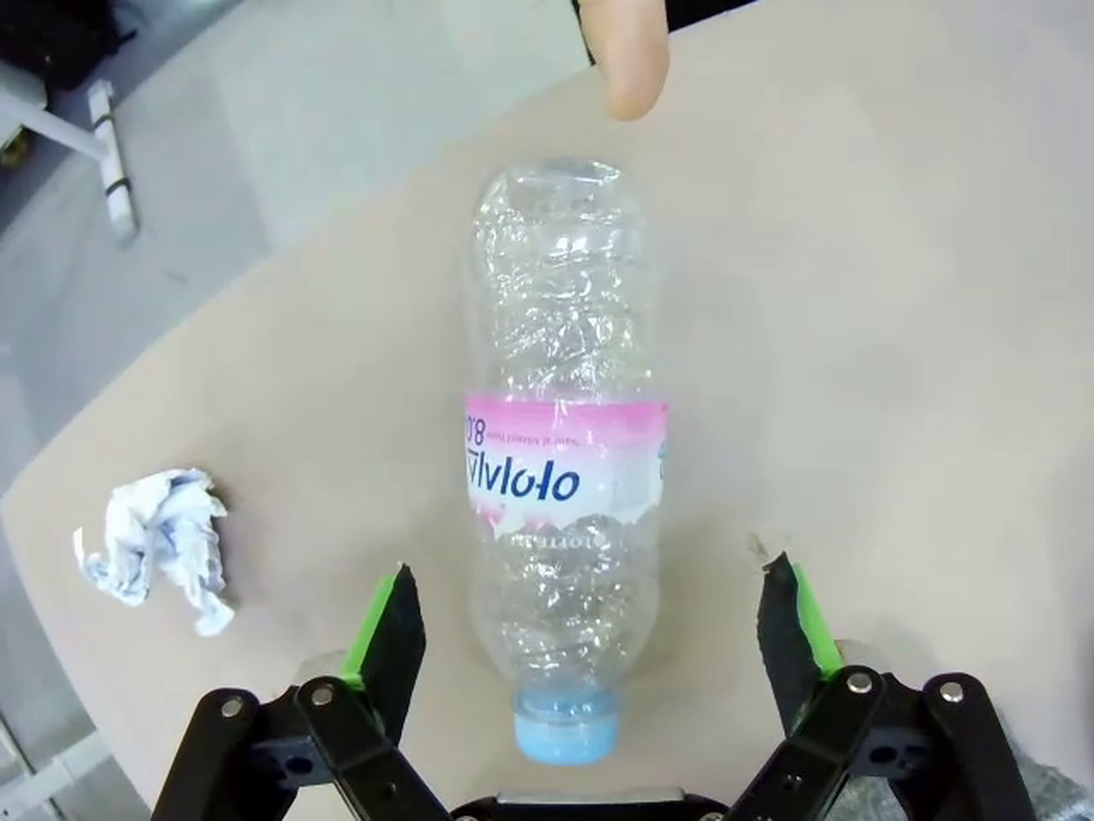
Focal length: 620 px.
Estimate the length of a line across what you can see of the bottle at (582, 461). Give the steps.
True size ≈ 5.0 cm
Edges: (467, 461), (662, 461)
Size in the image = 662 - 467 = 195 px
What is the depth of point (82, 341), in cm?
118.0
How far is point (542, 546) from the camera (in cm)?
14.7
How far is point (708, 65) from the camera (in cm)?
18.6
